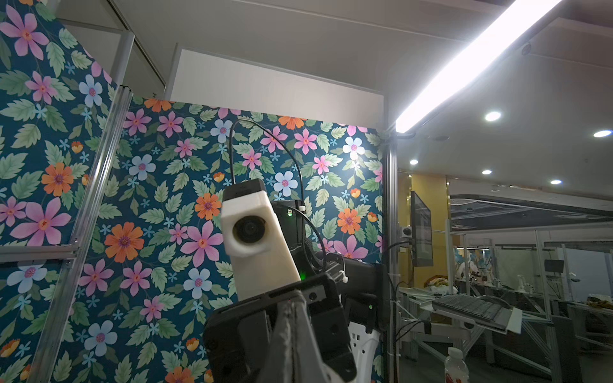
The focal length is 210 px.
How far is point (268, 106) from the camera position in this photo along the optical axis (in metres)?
0.951

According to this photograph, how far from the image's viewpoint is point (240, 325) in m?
0.146

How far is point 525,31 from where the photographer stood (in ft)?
1.345

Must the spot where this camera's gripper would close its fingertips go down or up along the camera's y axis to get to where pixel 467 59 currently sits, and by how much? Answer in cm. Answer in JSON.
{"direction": "up", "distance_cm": 35.2}

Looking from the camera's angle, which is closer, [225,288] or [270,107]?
[225,288]

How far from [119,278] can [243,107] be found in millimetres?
732

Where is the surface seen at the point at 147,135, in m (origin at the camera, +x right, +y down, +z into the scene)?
(-0.533, -0.199, 0.781)

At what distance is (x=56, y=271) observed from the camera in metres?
0.625

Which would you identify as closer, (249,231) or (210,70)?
(249,231)

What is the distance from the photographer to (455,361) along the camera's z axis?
72.2 centimetres

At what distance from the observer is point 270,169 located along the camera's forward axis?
0.791 m

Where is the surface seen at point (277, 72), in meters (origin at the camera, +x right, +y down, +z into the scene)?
(-0.076, -0.525, 0.991)

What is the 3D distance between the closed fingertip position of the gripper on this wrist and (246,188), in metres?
0.087

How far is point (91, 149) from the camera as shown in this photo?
27.47 inches

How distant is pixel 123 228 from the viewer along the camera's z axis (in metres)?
0.709

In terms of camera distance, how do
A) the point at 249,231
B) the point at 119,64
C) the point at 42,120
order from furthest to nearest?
1. the point at 119,64
2. the point at 42,120
3. the point at 249,231

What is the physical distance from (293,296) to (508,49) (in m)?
0.634

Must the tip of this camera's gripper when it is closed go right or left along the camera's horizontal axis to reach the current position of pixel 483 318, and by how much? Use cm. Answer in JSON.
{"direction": "right", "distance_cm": 46.2}

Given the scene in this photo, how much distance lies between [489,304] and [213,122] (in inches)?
43.70

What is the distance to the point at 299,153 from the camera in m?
0.817

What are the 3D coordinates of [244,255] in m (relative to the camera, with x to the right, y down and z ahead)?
(-0.033, 0.038, 0.144)

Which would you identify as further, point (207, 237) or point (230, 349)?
point (207, 237)

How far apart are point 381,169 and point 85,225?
1031 millimetres

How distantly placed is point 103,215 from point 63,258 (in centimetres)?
14.8

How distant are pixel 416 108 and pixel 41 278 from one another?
1.178 meters

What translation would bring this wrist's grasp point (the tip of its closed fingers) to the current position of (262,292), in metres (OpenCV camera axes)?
(-0.025, 0.023, 0.078)

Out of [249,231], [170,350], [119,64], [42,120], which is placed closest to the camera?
[249,231]
